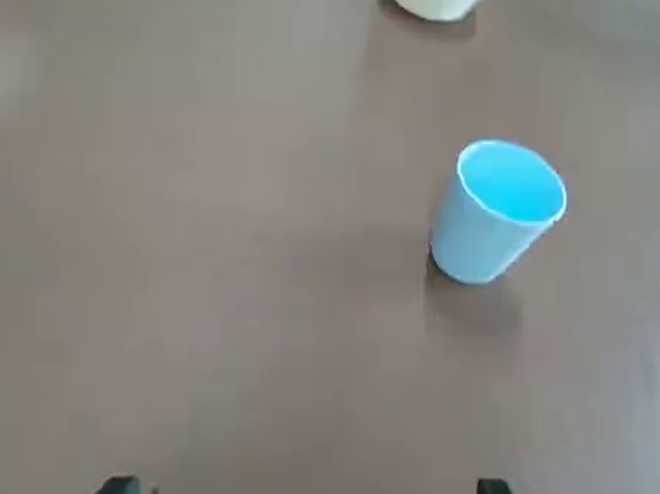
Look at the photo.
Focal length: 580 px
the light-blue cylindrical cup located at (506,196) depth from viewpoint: 41.8 cm
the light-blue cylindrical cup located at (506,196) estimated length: 10.2 cm
